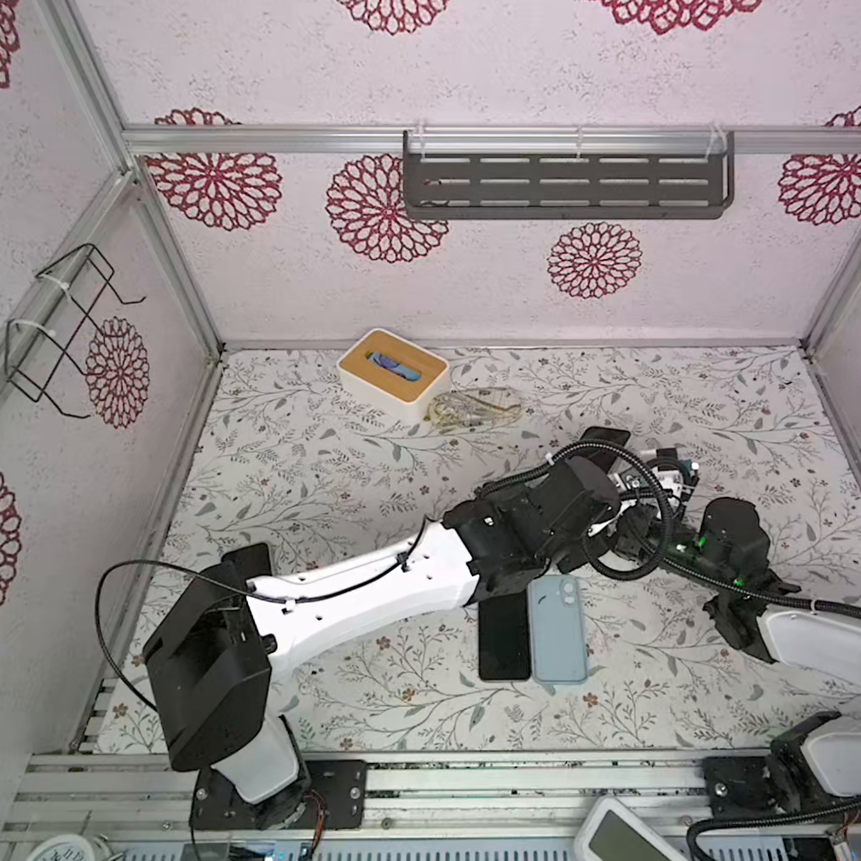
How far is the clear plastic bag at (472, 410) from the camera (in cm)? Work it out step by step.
Actual size ≈ 15.1 cm
Edges: (429, 410), (516, 410)
Size in the image = 516 - 429 = 87 px
Focal length ≈ 630 px
Depth = focal length · actual size / size in the image = 630 · 15.1 / 87 = 109.3 cm
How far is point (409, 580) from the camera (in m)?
0.503
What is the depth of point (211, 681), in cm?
42.2
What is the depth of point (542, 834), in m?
0.737
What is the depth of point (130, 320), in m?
0.992
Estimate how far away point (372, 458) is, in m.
1.075
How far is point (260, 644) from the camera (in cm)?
42.5
